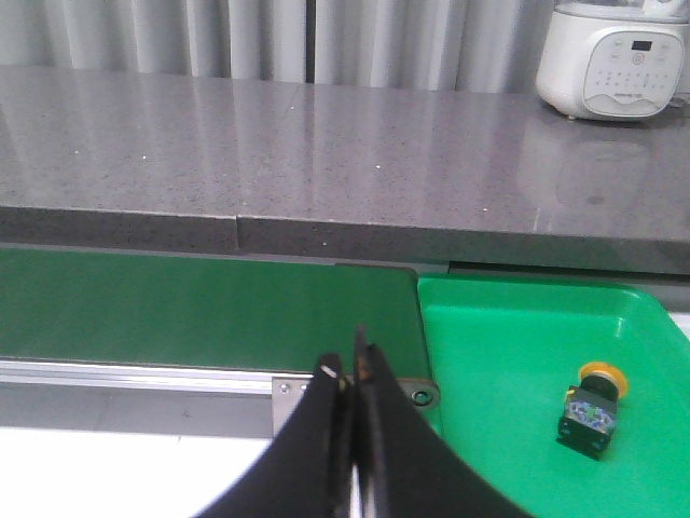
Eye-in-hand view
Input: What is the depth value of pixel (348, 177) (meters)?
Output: 0.647 m
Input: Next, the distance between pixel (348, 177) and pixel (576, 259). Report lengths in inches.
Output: 10.6 in
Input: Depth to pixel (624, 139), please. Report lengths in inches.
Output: 32.9 in
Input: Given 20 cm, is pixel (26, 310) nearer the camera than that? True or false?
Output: false
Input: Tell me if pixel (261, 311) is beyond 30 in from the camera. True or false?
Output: false
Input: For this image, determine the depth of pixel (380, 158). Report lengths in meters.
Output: 0.711 m
